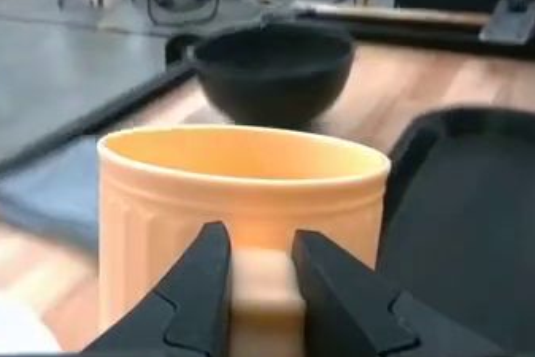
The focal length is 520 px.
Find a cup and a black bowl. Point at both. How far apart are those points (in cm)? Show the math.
Cup: at (275, 161), depth ≈ 18.5 cm
Black bowl: at (302, 56), depth ≈ 52.6 cm
Difference across the image ≈ 12.6 cm
Depth difference = 52.6 − 18.5 = 34.1 cm
Total distance = √(difference across the image² + depth difference²) = √(12.6² + 34.1²) = 36.4 cm
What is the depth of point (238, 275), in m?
0.09
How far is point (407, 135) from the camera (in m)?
0.43
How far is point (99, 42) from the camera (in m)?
3.81
